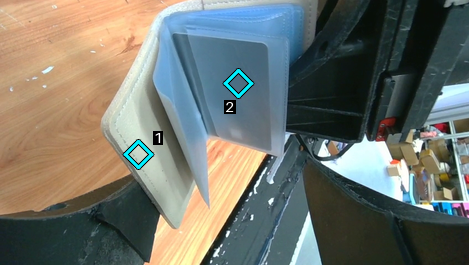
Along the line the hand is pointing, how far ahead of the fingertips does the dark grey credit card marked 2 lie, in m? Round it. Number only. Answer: 0.01
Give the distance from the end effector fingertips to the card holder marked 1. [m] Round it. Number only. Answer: 0.07
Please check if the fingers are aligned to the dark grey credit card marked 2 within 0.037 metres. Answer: No
